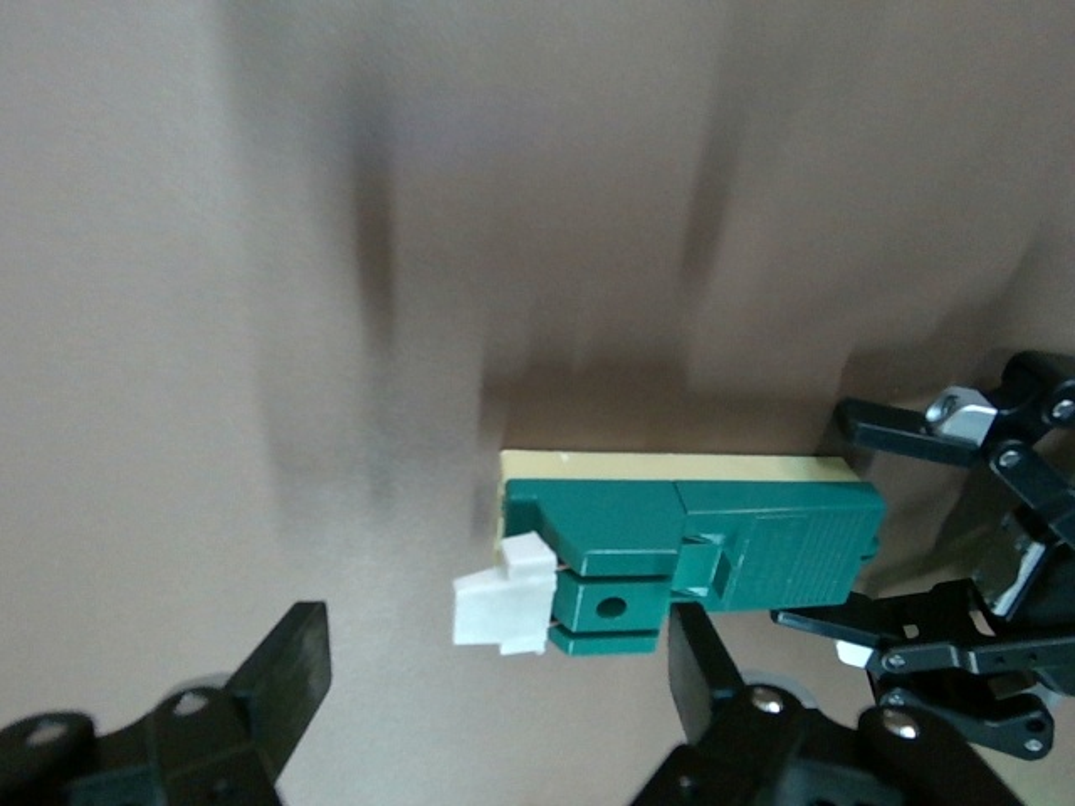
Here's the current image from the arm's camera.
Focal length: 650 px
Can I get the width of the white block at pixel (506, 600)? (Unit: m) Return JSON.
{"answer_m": 0.025}
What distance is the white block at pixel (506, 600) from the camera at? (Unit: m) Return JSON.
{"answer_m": 0.170}
